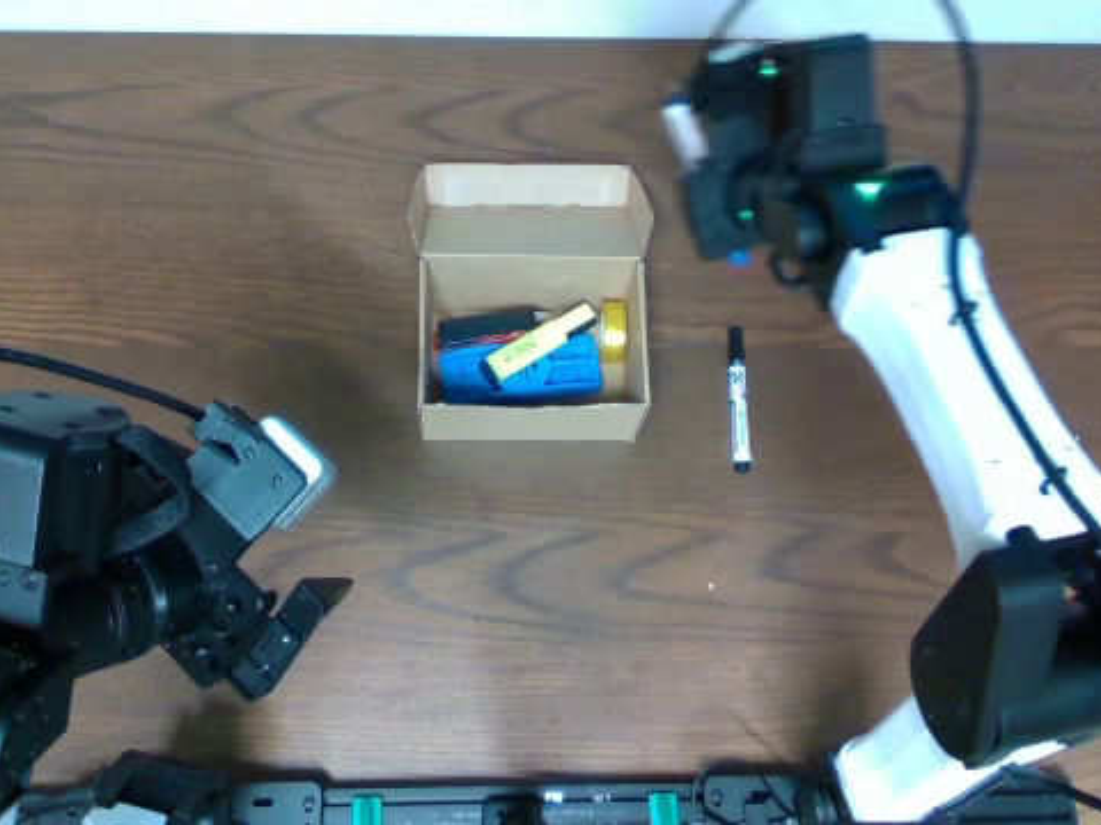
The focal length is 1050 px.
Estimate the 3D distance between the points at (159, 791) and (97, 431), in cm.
36.3
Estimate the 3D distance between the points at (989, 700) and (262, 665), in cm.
33.8
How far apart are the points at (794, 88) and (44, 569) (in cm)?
47.4
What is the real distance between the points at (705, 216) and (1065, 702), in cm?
38.6
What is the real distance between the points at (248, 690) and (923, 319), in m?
0.38
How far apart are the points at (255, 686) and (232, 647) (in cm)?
3.5
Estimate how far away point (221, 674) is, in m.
0.52
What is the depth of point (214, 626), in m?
0.51
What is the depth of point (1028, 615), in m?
0.43
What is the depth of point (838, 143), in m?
0.60
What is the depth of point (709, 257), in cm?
73.6
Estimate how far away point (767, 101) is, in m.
0.63
